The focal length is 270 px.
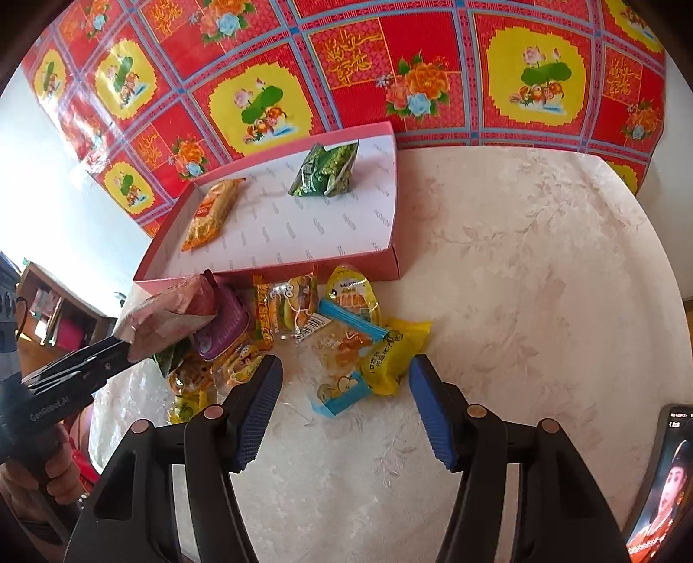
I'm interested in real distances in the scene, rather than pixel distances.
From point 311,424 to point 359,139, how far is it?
0.263m

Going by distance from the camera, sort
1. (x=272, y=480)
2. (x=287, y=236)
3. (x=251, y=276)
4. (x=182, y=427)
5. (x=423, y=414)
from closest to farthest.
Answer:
(x=182, y=427) → (x=423, y=414) → (x=272, y=480) → (x=251, y=276) → (x=287, y=236)

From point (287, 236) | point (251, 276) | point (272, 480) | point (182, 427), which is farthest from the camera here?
point (287, 236)

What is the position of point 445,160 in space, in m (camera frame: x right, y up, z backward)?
(0.096, 0.127, -0.225)

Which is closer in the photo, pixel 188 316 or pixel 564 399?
pixel 564 399

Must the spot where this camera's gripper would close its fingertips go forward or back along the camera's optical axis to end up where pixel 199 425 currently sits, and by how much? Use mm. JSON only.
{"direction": "back", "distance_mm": 65}

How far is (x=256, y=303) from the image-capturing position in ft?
0.536

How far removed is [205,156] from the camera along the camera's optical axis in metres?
0.281

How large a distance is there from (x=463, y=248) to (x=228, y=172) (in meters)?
0.296

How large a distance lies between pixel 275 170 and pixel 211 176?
3.89 inches

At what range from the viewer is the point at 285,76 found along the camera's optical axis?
194 mm

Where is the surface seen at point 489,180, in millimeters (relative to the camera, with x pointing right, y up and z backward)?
(125, 96, -196)

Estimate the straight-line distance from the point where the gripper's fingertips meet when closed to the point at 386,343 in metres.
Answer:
0.021

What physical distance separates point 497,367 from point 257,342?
0.145m

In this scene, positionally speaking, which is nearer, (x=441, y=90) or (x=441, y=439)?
(x=441, y=439)

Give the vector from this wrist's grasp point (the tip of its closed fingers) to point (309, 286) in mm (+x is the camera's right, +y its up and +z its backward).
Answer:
(-23, 39, -24)

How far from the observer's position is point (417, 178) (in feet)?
0.728

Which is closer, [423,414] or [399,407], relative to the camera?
[423,414]

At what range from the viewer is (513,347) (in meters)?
0.127

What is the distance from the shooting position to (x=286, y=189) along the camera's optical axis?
0.867ft

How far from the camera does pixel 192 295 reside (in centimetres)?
14.6

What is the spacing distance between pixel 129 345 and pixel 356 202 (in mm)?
207

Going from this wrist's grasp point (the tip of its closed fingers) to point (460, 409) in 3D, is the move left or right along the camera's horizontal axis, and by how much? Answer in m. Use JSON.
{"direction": "right", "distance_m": 0.036}

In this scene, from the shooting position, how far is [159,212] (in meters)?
0.371

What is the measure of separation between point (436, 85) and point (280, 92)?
15.5 centimetres

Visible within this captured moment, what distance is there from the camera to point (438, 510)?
0.094 meters

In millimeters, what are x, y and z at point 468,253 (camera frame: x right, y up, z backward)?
(82, 25, -167)
